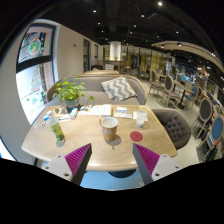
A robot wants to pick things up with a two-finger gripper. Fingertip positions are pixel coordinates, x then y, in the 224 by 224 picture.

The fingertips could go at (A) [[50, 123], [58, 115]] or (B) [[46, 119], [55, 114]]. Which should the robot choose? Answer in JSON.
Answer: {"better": "B", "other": "misses"}

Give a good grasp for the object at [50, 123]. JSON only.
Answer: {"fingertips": [[47, 121], [56, 114]]}

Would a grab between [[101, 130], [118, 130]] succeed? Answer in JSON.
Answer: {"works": true}

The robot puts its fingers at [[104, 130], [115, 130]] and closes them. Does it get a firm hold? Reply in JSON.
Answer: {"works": false, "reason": "too_narrow"}

